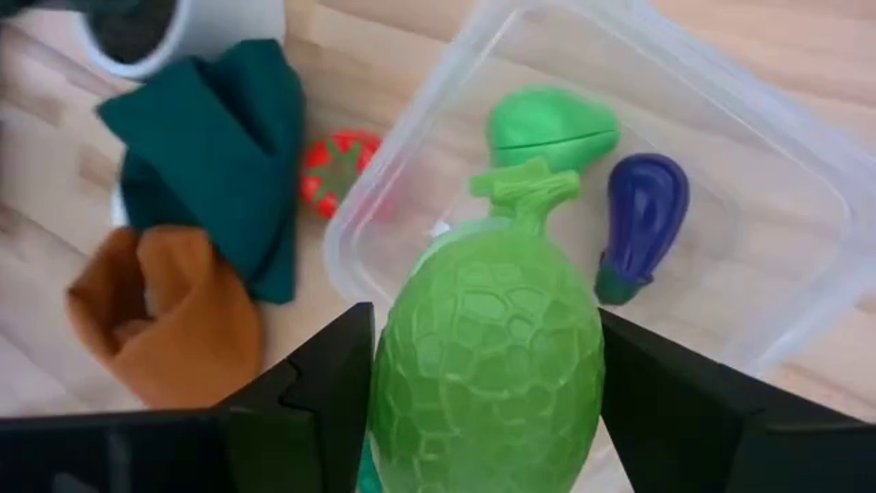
The purple eggplant at column 638, row 218 is how far from the camera?
Answer: 20.2 cm
I need the length of the purple eggplant at column 638, row 218.
Answer: 6.3 cm
